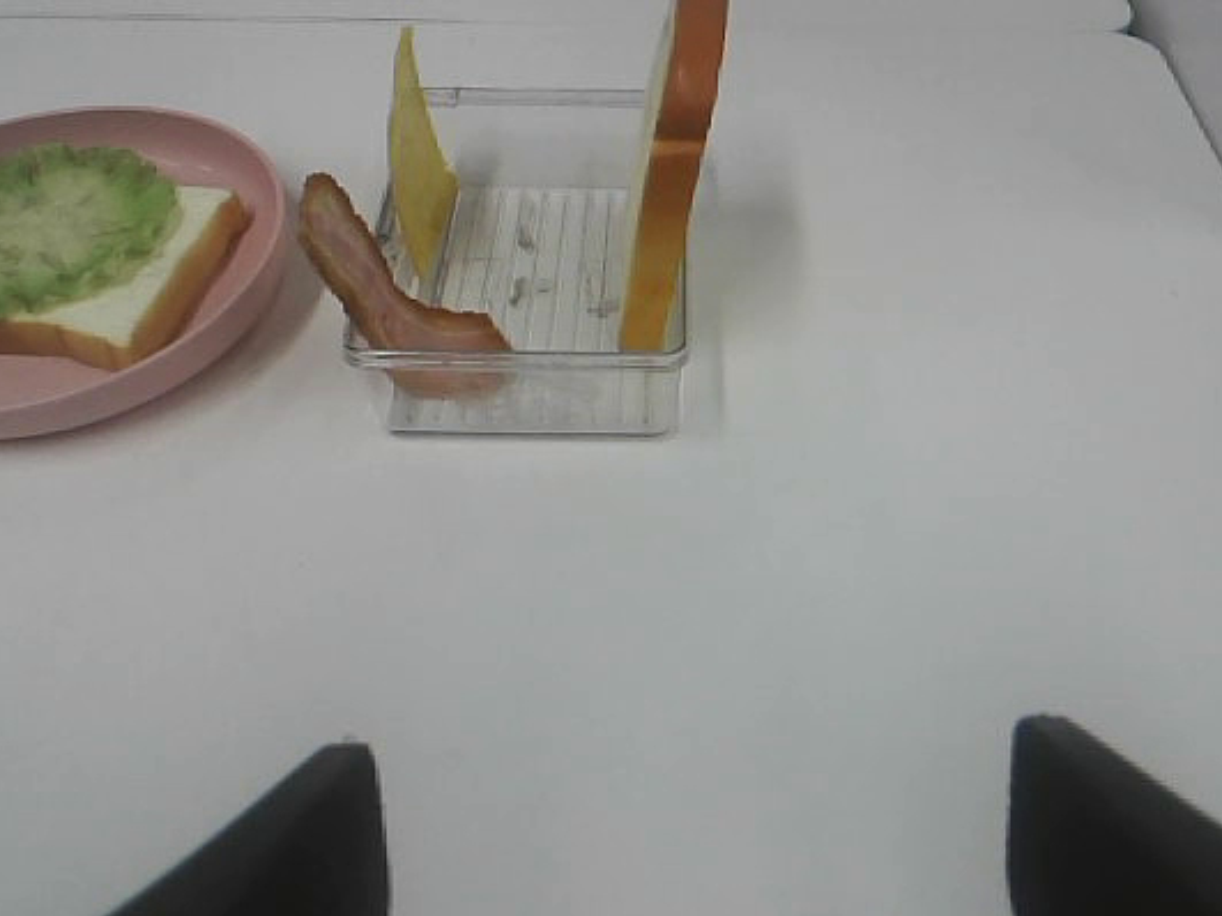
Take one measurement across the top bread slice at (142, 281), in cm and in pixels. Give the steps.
Real size ≈ 11.4 cm
Edge pixels: (8, 352), (243, 229)
Size in the image = √((243 - 8)² + (352 - 229)²) = 265 px
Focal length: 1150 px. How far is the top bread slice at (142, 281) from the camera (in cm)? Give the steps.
Distance from the camera = focal length · real size / size in the image = 1150 · 11.4 / 265 = 49.5 cm
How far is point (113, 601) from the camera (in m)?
0.416
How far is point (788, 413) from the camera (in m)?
0.481
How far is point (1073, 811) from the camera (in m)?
0.103
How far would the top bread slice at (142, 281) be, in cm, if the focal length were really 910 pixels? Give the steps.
Distance from the camera = focal length · real size / size in the image = 910 · 11.4 / 265 = 39.1 cm
